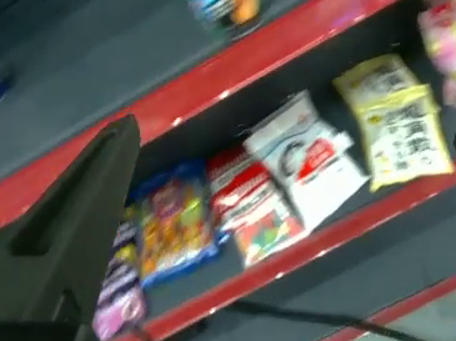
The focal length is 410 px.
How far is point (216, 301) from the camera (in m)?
0.743
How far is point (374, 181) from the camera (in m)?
0.702
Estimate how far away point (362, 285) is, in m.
1.021
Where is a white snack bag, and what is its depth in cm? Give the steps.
Pixel: (296, 144)
Endpoints: (278, 182), (343, 133)
Apparent size = sqrt((343 - 278)**2 + (182 - 133)**2) = 81 px
Real size ~ 15.1 cm
Depth = focal length * real size / apparent size = 410 * 15.1 / 81 = 76.4 cm
